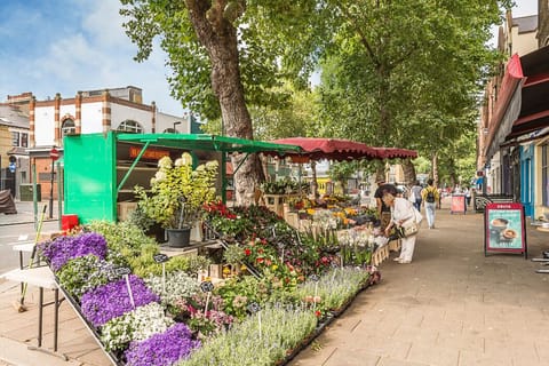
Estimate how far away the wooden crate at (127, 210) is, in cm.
623.8
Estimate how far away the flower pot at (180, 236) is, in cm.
560.5
